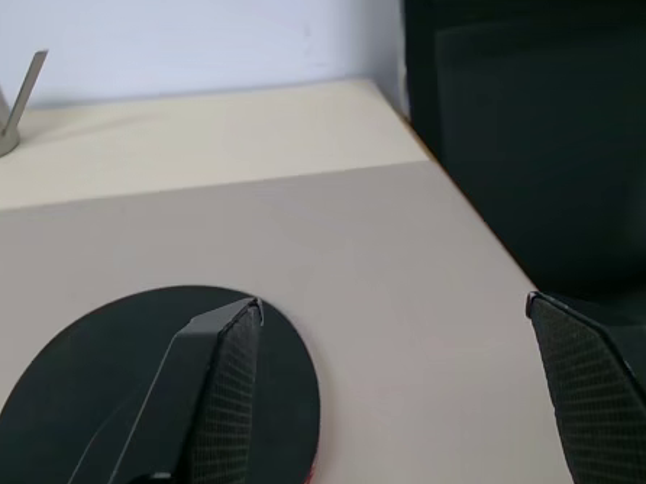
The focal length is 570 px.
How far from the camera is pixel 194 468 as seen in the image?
6.5 cm

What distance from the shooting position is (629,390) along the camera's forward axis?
0.07m

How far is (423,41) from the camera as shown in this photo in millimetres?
612

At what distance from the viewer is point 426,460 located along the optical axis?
0.885 ft

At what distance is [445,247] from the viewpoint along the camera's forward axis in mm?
425

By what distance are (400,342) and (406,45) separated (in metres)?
0.39

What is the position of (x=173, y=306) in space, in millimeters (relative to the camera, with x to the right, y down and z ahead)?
(-94, 41, 358)

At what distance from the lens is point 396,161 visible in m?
0.54

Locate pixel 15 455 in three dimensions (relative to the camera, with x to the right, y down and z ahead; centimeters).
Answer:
(-14.9, 10.3, 27.2)

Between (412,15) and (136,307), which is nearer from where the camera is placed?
(136,307)

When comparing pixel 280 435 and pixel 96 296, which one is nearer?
pixel 280 435

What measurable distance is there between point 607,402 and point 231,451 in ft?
0.17

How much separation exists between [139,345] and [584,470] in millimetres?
290

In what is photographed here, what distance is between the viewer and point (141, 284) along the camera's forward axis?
15.34 inches

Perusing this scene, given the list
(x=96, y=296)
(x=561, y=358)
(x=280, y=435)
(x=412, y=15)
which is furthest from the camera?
(x=412, y=15)

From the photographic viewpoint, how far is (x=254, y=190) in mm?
497

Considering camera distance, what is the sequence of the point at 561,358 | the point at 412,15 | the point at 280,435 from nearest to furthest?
1. the point at 561,358
2. the point at 280,435
3. the point at 412,15

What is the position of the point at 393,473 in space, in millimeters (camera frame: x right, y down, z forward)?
(33, 110, 265)

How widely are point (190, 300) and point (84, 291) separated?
7.8cm

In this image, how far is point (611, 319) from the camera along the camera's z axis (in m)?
0.08

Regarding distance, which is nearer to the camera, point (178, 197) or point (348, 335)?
point (348, 335)

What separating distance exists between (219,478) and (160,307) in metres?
0.30
